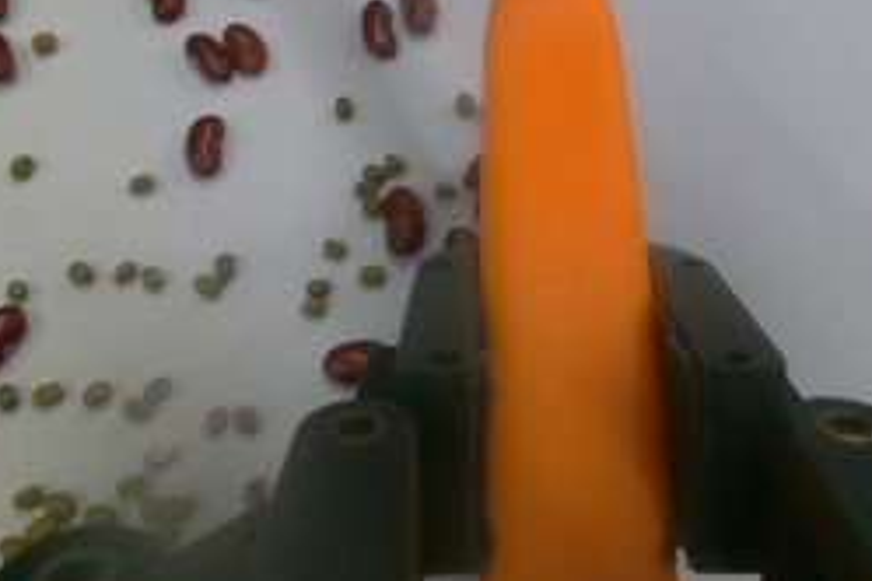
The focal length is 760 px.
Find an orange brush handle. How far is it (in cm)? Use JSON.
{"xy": [579, 579], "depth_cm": 7.5}
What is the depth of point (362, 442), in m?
0.068
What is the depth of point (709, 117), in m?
0.203
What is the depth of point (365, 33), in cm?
19.2
